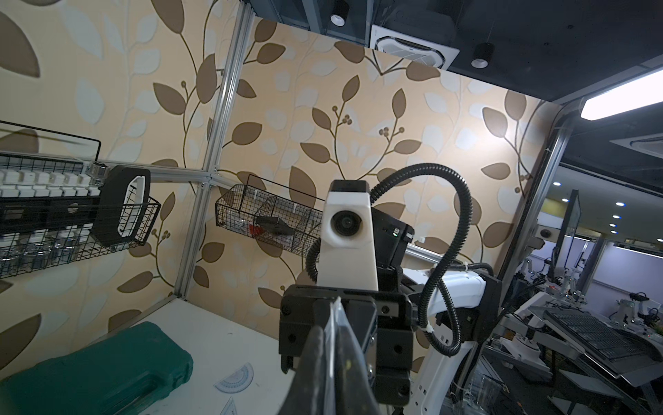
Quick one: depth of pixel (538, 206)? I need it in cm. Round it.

approximately 69 cm

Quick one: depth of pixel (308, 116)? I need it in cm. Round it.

approximately 77 cm

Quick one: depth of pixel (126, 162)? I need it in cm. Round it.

approximately 53 cm

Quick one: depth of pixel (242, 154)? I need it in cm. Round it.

approximately 81 cm

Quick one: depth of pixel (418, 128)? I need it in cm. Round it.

approximately 74 cm

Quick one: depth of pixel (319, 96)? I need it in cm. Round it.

approximately 76 cm

